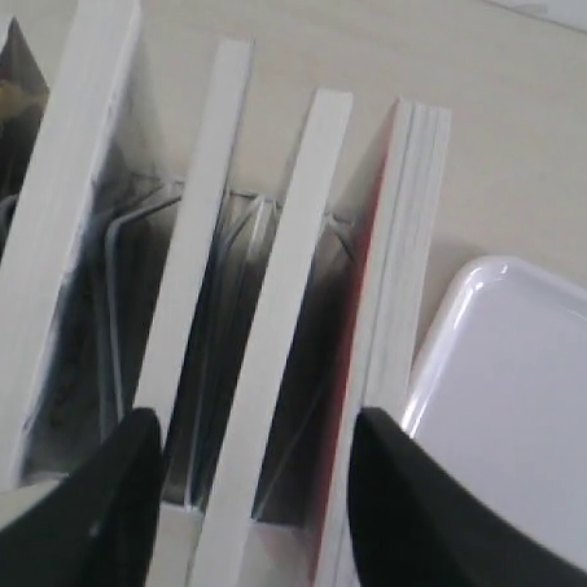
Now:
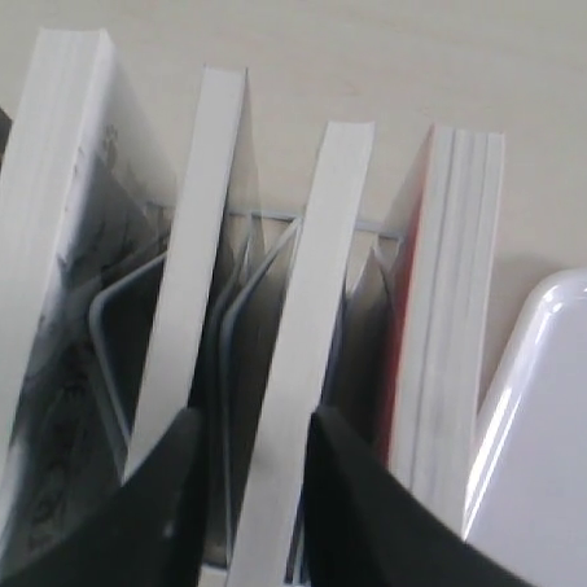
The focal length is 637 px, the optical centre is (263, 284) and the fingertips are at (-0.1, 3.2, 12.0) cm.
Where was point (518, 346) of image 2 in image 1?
[444, 320]
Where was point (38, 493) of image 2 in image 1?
[60, 377]
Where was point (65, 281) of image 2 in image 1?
[93, 204]
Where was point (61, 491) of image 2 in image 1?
[72, 385]
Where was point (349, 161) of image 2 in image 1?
[331, 123]
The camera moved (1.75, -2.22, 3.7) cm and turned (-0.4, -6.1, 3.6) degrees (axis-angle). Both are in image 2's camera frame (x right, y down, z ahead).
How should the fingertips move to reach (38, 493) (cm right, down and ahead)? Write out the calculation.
Match in image 1: (60, 377)
Lens distortion: small
Corrected for the turn = (60, 377) rotated by (0.4, 6.1, -3.6) degrees = (138, 380)
Disparity in y = 380 − 493 = -113 px
Pixels from centre = 380 − 284 = 96 px
Depth = (focal length × move down − pixels from centre × move ahead) ÷ disparity = (637 × (-2.22) − 96 × 3.7) ÷ (-113) = (-1414.14 − 355.2) ÷ (-113) = -1769.34 ÷ (-113) = 15.7 cm
Right of the camera = (x − centre x) × depth ÷ focal length = (38 − 263) × 15.7 ÷ 637 = -5.5 cm
Down from the camera = (y − centre y) × depth ÷ focal length = (493 − 284) × 15.7 ÷ 637 = 5.2 cm
From the fingertips = (right, down, depth) − fingertips = (-5.5, 5.2, 15.7) − (-0.1, 3.2, 12.0) = (-5.4, 2.0, 3.7) cm
Between the fingers? no
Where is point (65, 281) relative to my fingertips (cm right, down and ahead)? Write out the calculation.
Match in image 1: (93, 204)
Lens distortion: small
Corrected for the turn = (93, 204) rotated by (0.4, 6.1, -3.6) degrees = (159, 210)
Disparity in x = 159 − 65 = 94 px
Pixels from centre = 159 − 263 = -104 px
Depth = (focal length × move right − pixels from centre × move ahead) ÷ disparity = (637 × 1.75 − (-104) × 3.7) ÷ 94 = (1114.75 − (-384.8)) ÷ 94 = 1499.55 ÷ 94 = 16.0 cm
Right of the camera = (x − centre x) × depth ÷ focal length = (65 − 263) × 16.0 ÷ 637 = -5.0 cm
Down from the camera = (y − centre y) × depth ÷ focal length = (281 − 284) × 16.0 ÷ 637 = -0.1 cm
From the fingertips = (right, down, depth) − fingertips = (-5.0, -0.1, 16.0) − (-0.1, 3.2, 12.0) = (-4.9, -3.3, 4.0) cm
Between the fingers? no
